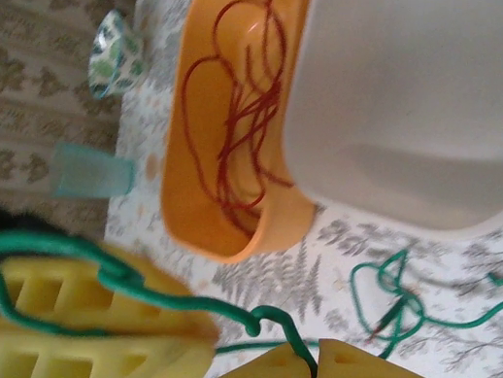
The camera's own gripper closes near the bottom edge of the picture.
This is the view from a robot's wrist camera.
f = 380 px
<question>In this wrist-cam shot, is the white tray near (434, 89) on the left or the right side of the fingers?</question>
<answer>Right</answer>
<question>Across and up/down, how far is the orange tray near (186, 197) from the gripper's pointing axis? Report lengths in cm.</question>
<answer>Left 12 cm, then down 7 cm</answer>
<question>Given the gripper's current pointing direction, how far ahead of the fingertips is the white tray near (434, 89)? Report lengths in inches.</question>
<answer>8 in</answer>
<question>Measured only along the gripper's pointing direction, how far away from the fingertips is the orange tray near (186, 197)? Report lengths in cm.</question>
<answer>28 cm</answer>
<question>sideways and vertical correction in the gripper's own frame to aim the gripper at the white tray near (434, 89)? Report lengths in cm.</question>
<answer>Right 8 cm, then up 4 cm</answer>
